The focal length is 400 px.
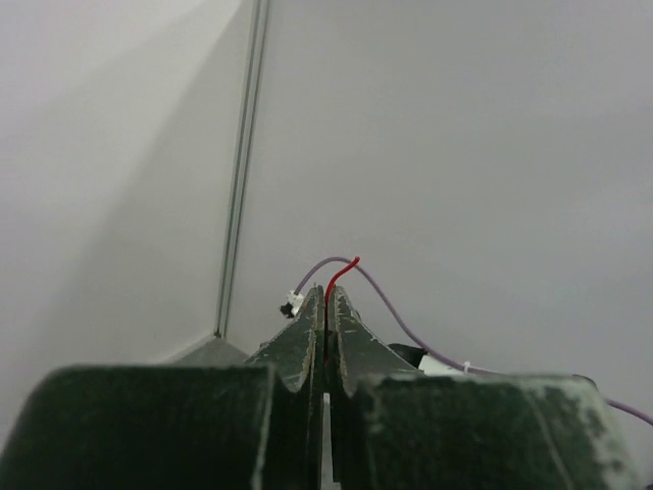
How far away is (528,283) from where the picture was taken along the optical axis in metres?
0.743

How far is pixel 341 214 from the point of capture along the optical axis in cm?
89.9

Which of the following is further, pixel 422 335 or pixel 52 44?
pixel 422 335

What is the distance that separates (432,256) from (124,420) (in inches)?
32.18

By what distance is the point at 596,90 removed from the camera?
631mm

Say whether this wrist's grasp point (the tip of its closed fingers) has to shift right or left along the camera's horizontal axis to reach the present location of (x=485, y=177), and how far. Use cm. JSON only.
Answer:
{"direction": "right", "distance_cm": 28.4}

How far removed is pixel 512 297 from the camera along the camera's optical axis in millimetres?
761

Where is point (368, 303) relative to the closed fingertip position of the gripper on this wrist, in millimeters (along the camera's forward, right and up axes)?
(765, 84, -112)

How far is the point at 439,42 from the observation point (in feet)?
2.381

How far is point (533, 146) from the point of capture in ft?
2.265

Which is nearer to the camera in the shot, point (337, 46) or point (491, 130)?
point (491, 130)

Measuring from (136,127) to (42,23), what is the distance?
20.0 centimetres

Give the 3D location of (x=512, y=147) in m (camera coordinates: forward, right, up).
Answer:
(0.706, 0.319, 0.175)

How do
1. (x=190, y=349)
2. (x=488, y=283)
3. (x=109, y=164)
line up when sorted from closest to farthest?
(x=109, y=164), (x=488, y=283), (x=190, y=349)

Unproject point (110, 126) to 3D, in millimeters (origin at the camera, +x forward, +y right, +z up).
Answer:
(681, -382, 206)

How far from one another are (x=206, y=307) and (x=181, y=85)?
0.573m

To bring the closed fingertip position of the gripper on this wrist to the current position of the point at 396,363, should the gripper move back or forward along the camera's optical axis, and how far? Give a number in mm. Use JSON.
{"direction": "back", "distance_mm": 67}

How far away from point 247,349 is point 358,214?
520 mm

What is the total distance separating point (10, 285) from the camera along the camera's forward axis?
2.064ft

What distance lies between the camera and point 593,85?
63.2 cm

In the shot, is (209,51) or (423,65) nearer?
(423,65)

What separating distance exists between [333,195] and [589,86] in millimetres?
508

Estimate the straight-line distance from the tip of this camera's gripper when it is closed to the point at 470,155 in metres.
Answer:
0.674

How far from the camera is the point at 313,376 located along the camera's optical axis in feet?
0.237

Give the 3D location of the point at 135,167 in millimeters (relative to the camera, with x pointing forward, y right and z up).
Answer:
(750, -373, 147)

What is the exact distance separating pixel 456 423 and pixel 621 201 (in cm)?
77.4

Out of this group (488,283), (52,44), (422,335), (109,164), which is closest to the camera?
(52,44)
